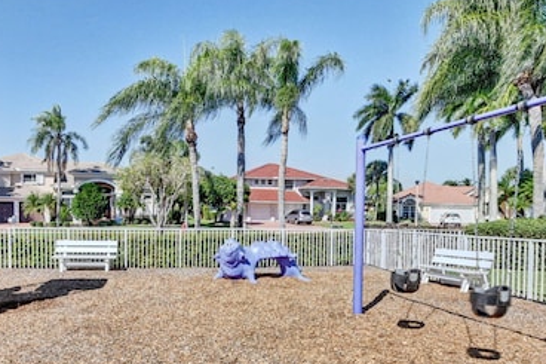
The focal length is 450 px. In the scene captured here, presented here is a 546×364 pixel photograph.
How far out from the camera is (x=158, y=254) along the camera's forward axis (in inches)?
494

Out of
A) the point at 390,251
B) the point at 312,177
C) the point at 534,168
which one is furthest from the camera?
the point at 312,177

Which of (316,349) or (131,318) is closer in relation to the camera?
(316,349)

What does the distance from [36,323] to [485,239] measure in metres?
9.73

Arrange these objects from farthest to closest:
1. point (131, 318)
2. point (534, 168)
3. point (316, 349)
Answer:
1. point (534, 168)
2. point (131, 318)
3. point (316, 349)

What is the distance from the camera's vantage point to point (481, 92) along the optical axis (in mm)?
22956

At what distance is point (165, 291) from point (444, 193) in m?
55.0

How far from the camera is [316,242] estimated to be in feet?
45.9

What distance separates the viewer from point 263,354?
497 cm

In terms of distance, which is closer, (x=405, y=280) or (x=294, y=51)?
(x=405, y=280)

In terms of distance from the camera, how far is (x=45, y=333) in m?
5.38

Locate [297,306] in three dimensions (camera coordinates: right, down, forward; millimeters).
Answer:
(398, 2169, 7649)

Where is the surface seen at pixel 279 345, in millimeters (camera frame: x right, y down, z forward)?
(69, 2006, 5346)

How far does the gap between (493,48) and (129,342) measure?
65.2 ft

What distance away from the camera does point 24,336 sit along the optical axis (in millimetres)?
5217

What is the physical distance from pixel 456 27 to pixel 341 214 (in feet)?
115

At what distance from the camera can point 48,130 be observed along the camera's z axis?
37.8 m

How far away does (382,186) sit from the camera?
54778 mm

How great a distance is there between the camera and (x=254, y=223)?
47221 mm

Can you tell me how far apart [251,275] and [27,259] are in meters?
6.67

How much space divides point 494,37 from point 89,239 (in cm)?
1741

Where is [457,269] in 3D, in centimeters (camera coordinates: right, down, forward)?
(386, 190, 993)
